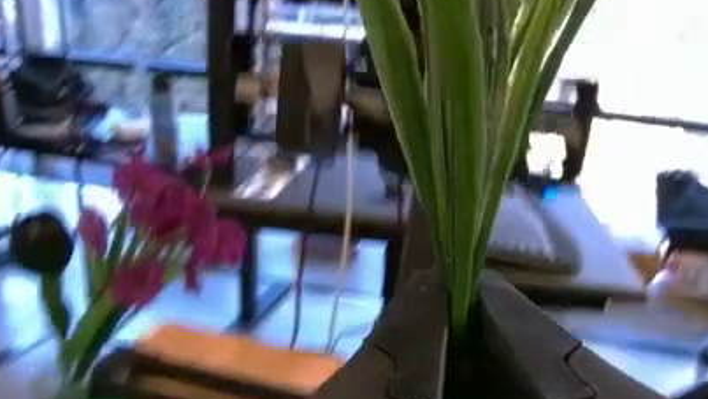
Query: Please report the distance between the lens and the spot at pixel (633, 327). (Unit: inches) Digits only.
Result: 101.6
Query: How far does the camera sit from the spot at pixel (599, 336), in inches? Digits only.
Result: 98.8
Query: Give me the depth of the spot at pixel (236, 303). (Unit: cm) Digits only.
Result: 262.6
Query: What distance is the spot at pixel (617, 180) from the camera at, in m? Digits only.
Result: 3.210
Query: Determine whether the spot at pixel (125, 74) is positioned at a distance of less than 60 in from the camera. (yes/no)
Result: No.
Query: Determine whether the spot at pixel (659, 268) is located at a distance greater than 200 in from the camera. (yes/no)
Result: No.
